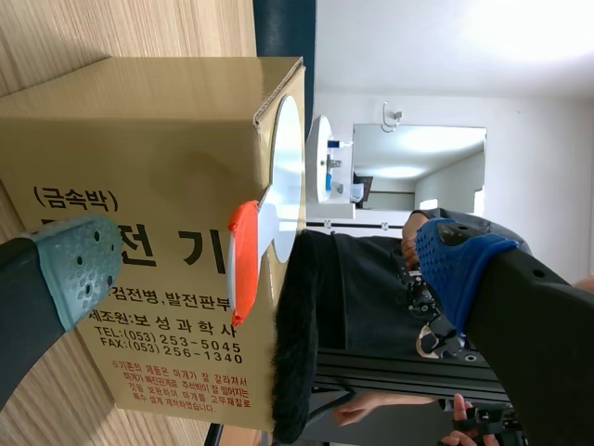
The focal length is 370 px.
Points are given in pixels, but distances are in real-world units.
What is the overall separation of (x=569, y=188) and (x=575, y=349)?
2.950 m

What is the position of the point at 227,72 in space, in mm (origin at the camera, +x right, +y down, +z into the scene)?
(-32, -64, 157)

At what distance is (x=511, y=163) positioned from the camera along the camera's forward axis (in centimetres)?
247.8

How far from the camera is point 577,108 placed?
2.418 metres

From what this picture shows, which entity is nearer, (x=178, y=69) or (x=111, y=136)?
(x=111, y=136)

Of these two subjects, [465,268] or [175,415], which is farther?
[175,415]

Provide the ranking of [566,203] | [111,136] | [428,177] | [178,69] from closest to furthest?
[111,136] → [178,69] → [566,203] → [428,177]

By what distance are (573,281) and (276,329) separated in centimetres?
293.4

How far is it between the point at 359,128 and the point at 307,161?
59.3 centimetres

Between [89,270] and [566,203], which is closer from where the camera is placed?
[89,270]

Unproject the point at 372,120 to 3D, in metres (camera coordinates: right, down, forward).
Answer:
(0.501, -0.721, 2.608)

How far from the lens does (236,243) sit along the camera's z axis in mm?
79

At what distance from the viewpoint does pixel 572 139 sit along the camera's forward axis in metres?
2.420

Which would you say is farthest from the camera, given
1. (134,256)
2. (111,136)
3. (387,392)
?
(387,392)

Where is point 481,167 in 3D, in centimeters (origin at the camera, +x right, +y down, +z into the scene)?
(125.4, -37.3, 253.9)

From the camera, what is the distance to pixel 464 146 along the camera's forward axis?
2.629m

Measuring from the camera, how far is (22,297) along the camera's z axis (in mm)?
76

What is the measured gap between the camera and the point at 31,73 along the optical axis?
14.5cm

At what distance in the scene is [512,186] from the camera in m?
2.476

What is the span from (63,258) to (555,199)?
2943 millimetres

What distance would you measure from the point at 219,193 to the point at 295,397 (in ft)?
0.349

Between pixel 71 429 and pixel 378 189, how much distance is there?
287.1 cm

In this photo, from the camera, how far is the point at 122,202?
0.399 ft
